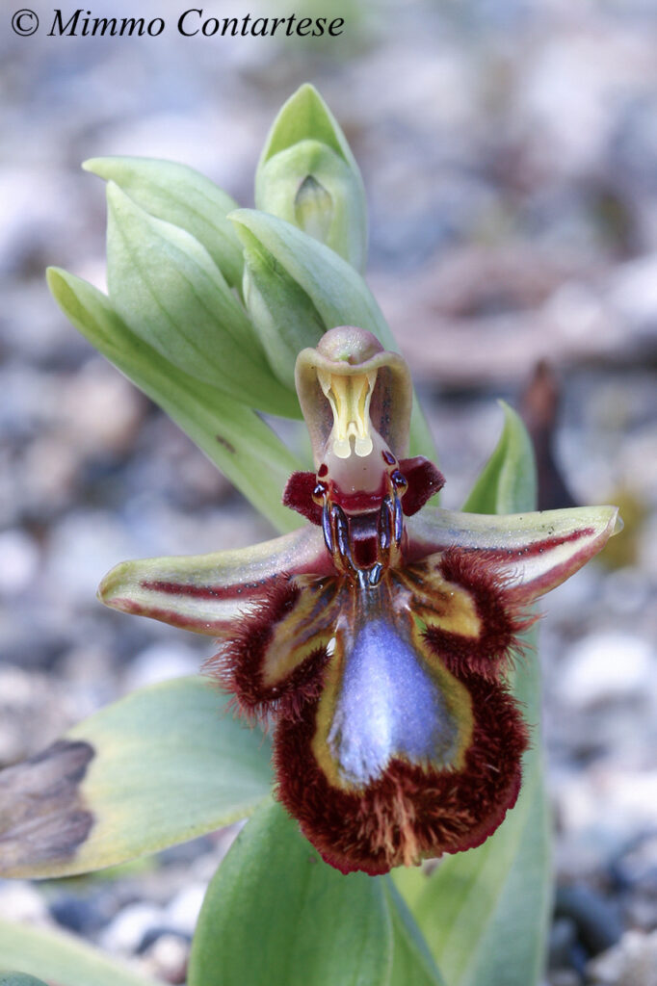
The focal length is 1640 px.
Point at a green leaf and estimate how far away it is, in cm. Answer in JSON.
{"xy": [188, 402], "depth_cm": 8.2}
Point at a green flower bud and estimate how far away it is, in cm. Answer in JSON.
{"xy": [308, 296], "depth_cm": 7.5}
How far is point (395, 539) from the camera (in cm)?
7.1
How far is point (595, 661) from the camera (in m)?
0.123
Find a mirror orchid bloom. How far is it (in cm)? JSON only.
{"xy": [376, 626], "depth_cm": 6.9}
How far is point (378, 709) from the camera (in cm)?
6.7
